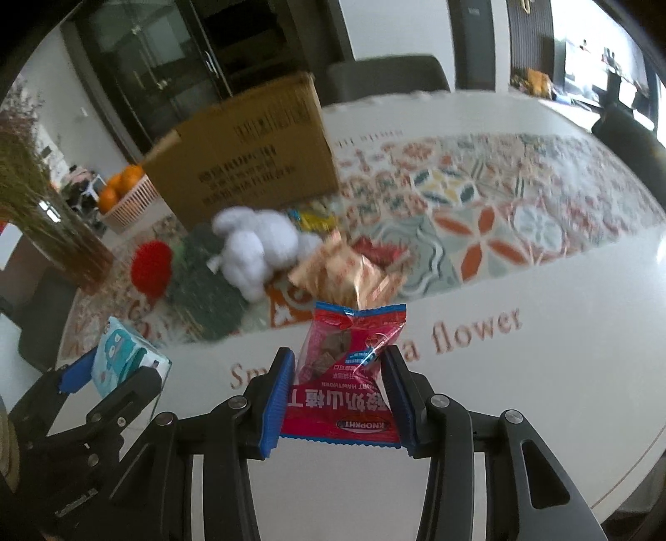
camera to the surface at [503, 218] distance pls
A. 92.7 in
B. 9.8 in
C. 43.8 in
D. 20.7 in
B
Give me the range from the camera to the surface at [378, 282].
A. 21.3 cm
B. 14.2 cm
A
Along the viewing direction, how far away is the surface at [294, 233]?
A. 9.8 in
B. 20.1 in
A
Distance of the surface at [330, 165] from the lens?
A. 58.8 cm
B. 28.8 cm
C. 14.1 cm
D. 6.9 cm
B
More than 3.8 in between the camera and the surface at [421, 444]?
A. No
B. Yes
A
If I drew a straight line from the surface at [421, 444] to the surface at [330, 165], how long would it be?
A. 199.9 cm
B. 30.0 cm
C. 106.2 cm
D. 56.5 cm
B
